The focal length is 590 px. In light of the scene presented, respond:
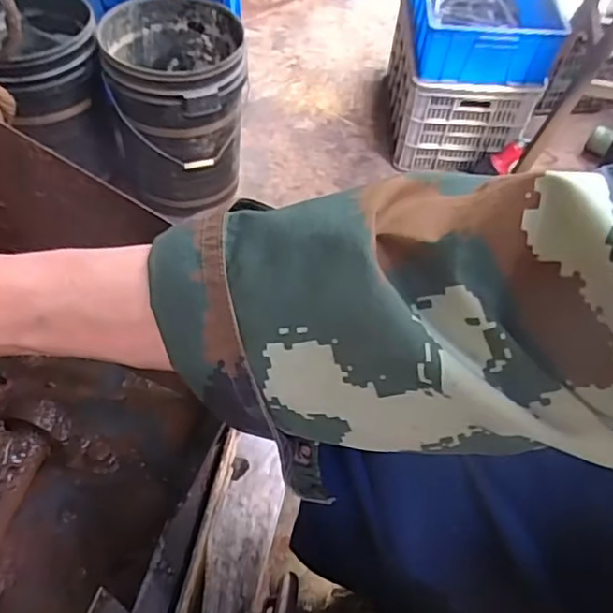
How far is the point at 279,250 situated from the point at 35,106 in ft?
5.105

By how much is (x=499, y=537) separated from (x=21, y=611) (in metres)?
0.359

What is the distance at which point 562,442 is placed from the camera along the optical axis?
20.8 cm

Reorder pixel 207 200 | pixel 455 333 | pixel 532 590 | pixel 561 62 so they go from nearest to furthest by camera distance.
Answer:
pixel 455 333 < pixel 532 590 < pixel 207 200 < pixel 561 62

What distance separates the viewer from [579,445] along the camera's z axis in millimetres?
209

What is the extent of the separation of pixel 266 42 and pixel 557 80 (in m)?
1.084

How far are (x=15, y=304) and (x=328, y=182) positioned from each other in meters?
1.789

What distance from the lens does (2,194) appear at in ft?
1.423

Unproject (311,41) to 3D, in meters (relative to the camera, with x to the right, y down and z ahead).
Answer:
(0.003, -1.017, 2.557)

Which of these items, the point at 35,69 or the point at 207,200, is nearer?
the point at 35,69

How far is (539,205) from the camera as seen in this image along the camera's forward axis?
0.214 metres

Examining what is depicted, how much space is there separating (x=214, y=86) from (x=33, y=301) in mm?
1407

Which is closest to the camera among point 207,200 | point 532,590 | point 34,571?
point 532,590

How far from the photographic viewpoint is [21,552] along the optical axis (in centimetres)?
44.0

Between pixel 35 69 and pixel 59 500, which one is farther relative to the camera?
pixel 35 69

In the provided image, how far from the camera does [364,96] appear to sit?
2288 millimetres

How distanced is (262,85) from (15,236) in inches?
78.65

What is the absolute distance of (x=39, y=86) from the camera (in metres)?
1.531

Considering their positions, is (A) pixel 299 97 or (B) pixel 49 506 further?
(A) pixel 299 97

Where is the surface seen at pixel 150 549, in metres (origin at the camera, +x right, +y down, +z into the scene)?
(-0.124, 0.192, 0.432)

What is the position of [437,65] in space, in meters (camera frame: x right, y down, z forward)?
(0.341, -0.623, 1.745)

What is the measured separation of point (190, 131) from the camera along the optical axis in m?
1.585

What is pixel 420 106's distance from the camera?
1.864 m
